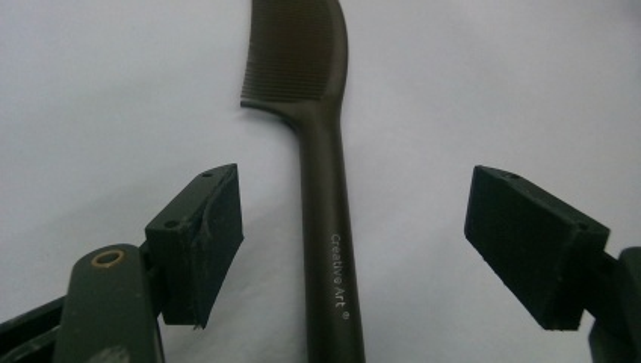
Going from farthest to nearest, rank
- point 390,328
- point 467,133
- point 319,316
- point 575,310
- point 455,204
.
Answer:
point 467,133
point 455,204
point 390,328
point 319,316
point 575,310

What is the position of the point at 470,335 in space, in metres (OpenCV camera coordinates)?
(0.064, 0.065, 0.139)

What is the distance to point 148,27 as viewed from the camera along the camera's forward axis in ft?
0.51

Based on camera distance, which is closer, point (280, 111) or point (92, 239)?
point (92, 239)

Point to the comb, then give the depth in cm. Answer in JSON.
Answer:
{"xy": [322, 152], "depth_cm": 13.8}

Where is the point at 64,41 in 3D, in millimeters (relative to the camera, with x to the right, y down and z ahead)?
(-111, -61, 141)

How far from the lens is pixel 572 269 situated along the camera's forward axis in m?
0.07

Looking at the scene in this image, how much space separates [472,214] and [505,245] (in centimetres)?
1.5

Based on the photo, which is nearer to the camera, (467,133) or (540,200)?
(540,200)

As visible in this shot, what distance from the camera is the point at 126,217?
121 millimetres

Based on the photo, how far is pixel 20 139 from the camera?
0.397 ft

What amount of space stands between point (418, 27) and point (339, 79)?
0.08 meters

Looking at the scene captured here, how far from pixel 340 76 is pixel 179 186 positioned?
9.4 centimetres

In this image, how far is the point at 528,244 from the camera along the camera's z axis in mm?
76

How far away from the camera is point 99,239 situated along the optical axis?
0.12 metres

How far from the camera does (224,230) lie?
0.08 m

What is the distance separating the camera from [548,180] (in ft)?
0.61

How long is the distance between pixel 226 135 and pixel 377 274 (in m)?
0.09
